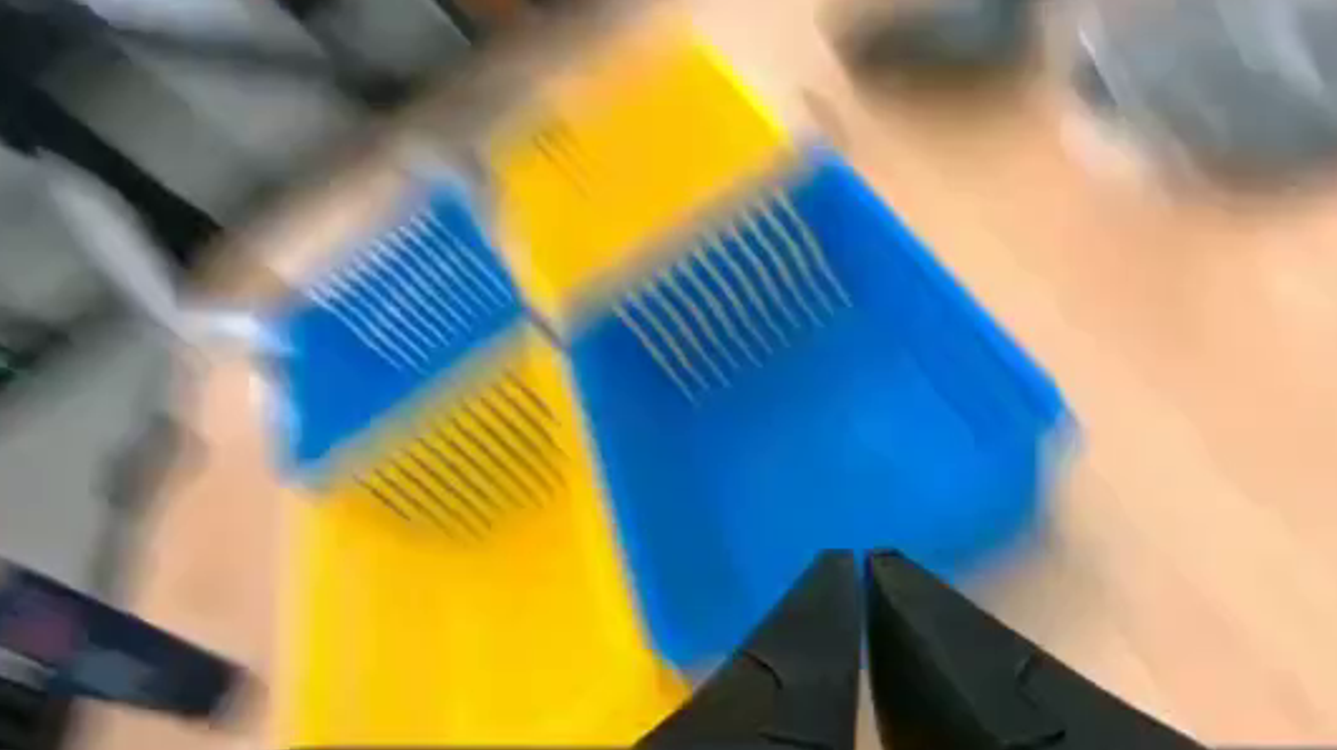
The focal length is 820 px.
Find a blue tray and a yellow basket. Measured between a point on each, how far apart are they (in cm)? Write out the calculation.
Blue tray: at (827, 414), depth ~ 28.2 cm
Yellow basket: at (462, 635), depth ~ 30.6 cm
Gap in the image plane ~ 15.9 cm
Depth gap = 30.6 - 28.2 = 2.4 cm
Distance = sqrt(gap in the image plane**2 + depth gap**2) = sqrt(15.9**2 + 2.4**2) = 16.1 cm
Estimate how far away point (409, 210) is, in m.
0.40
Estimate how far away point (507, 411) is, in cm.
30.3
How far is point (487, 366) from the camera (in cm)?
29.2
